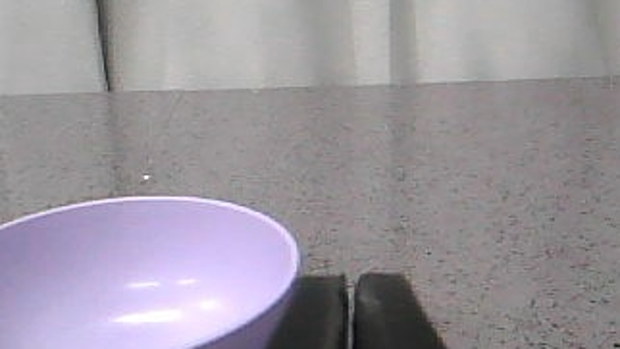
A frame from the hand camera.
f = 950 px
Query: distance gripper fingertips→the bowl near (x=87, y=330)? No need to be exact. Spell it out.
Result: Twenty-eight centimetres
